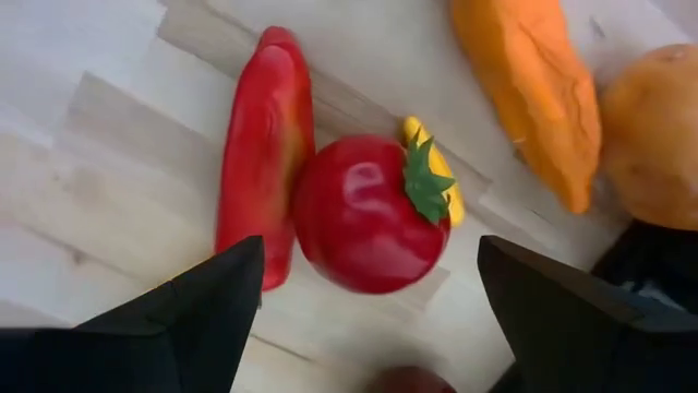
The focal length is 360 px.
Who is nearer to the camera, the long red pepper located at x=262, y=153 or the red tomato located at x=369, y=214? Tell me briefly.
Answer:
The red tomato is closer to the camera.
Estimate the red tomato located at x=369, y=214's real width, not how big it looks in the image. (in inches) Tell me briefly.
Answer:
1.9 inches or so.
